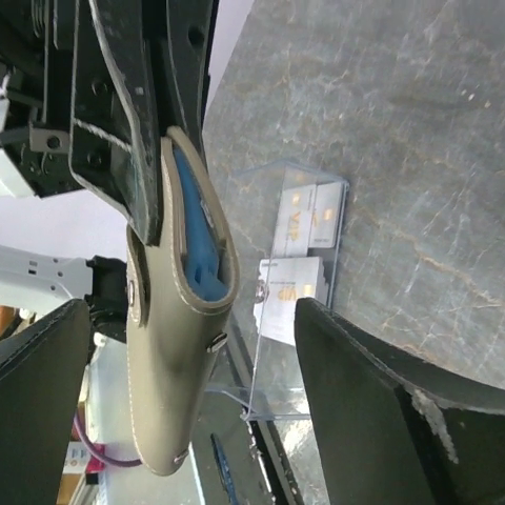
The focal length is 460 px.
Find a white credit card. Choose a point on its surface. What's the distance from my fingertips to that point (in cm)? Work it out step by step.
Where the fingertips would meet: at (192, 306), depth: about 14.9 cm
White credit card: at (329, 192), depth: about 37.5 cm
Forward = object depth - fingertip depth = 37.5 - 14.9 = 22.6 cm
Right of the fingertips: about 11.2 cm
Down from the fingertips: about -6.9 cm
Total distance = sqrt(forward^2 + right^2 + down^2) = sqrt(22.6^2 + 11.2^2 + (-6.9)^2) = 26.1 cm
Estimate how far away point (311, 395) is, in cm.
12.5
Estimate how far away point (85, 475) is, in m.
0.841
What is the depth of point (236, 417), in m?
0.456
